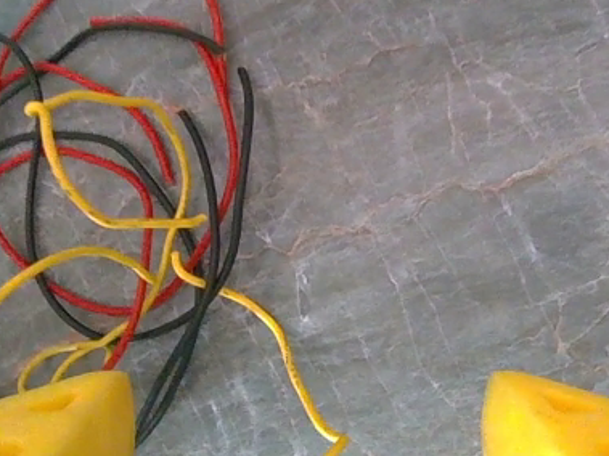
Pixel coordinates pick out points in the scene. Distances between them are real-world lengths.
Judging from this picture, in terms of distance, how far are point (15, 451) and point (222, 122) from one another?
0.174 meters

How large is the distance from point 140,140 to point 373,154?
0.095 meters

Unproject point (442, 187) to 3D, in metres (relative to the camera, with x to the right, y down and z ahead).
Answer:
(0.045, -0.014, 0.206)

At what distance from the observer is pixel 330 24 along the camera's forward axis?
21.9 centimetres

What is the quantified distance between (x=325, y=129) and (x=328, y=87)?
0.049 feet

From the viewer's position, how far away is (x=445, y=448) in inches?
8.09

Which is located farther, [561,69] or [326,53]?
[326,53]

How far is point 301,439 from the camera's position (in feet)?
0.731

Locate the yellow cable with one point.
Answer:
[325, 435]

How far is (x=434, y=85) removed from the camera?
20.7cm

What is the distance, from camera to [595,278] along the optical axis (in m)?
0.190

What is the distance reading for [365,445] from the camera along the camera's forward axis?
21.5 cm

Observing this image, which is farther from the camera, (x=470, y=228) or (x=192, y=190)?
(x=192, y=190)

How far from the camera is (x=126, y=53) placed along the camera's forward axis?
0.819 feet

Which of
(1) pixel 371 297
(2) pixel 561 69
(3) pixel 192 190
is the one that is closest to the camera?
(2) pixel 561 69

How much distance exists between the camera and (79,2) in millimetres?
258

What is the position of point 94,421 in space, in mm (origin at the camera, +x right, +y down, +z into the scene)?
(-26, 24, 81)
